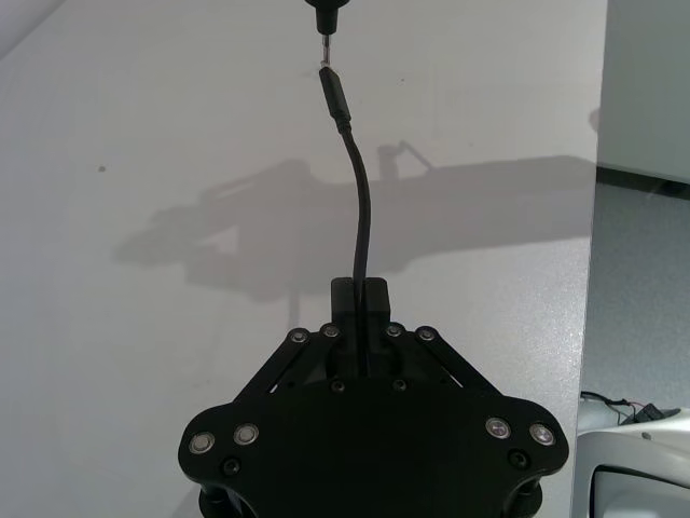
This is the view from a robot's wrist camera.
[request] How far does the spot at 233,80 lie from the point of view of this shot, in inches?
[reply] 14 inches
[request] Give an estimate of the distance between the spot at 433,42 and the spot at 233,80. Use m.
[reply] 0.17 meters
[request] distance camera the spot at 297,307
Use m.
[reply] 0.25 meters
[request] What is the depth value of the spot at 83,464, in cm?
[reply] 23 centimeters
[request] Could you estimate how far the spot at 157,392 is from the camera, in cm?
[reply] 24 centimeters
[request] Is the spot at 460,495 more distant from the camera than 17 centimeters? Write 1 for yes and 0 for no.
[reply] 0
